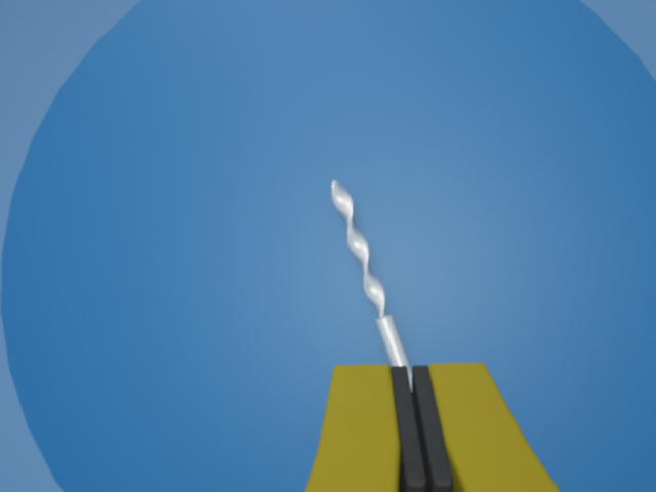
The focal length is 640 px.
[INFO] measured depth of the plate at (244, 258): 133 mm
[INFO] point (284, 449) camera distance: 129 mm
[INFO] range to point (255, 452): 130 mm
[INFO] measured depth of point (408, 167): 130 mm
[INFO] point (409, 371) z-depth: 124 mm
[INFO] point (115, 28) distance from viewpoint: 140 mm
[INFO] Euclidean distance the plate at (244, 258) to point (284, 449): 40 mm
